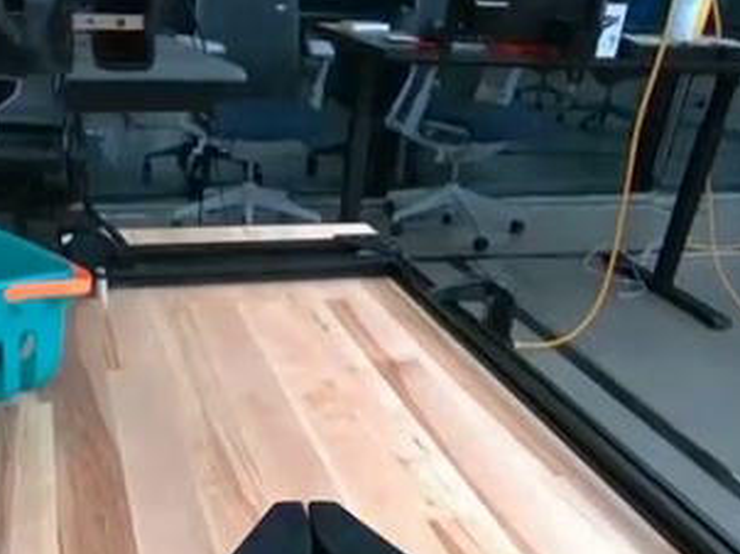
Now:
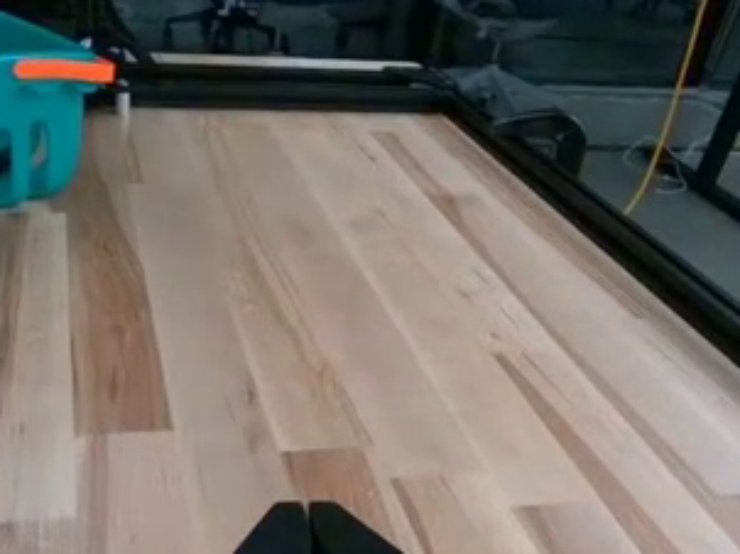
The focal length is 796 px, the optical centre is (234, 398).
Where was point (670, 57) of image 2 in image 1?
[619, 167]
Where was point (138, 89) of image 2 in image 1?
[114, 274]
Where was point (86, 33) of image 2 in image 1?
[68, 230]
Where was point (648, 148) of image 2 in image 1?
[605, 253]
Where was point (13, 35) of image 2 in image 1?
[5, 252]
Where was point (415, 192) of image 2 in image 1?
[362, 360]
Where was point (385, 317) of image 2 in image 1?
[333, 491]
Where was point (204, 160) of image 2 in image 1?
[174, 340]
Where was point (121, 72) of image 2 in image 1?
[99, 258]
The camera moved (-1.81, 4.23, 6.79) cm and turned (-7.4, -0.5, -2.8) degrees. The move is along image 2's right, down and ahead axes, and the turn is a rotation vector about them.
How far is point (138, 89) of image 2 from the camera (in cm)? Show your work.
Same point in image 1: (114, 274)
Lens distortion: small
Corrected for the turn = (114, 274) rotated by (7.4, 0.5, 2.8) degrees = (127, 160)
Disparity in y = 160 − 89 = 71 px
Pixels from centre = 160 − 398 = -238 px
Depth = (focal length × move down − pixels from centre × move ahead) / disparity = (796 × 4.23 − (-238) × 6.79) / 71 = (3367.08 − (-1616.02)) / 71 = 4983.1 / 71 = 70.2 cm
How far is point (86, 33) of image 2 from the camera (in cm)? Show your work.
Same point in image 1: (68, 230)
Lens distortion: small
Corrected for the turn = (68, 230) rotated by (7.4, 0.5, 2.8) degrees = (80, 111)
Disparity in y = 111 − 33 = 78 px
Pixels from centre = 111 − 398 = -287 px
Depth = (focal length × move down − pixels from centre × move ahead) / disparity = (796 × 4.23 − (-287) × 6.79) / 78 = (3367.08 − (-1948.73)) / 78 = 5315.81 / 78 = 68.2 cm
